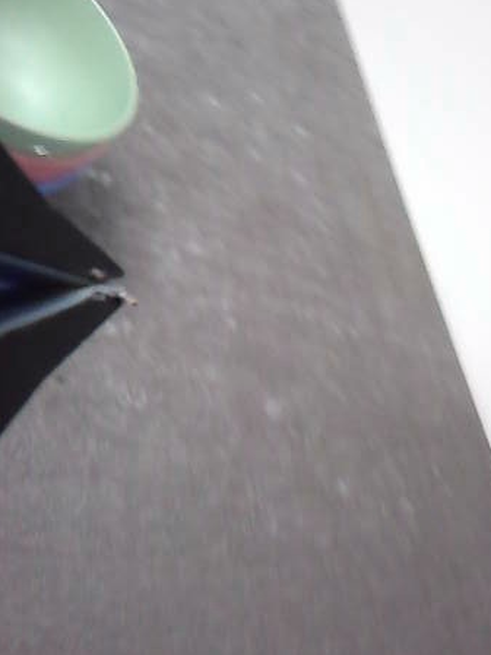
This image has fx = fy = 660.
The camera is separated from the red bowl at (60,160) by 33 cm.
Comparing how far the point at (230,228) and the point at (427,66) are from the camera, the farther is the point at (427,66).
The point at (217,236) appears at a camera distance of 56 cm.
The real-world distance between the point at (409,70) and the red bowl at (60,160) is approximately 68 cm.
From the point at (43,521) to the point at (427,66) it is 76 cm.
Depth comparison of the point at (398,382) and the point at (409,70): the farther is the point at (409,70).
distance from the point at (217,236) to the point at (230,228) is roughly 2 cm
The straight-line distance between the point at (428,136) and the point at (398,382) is 36 cm.
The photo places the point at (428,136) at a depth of 84 cm.
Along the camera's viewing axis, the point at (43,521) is 36 cm out.
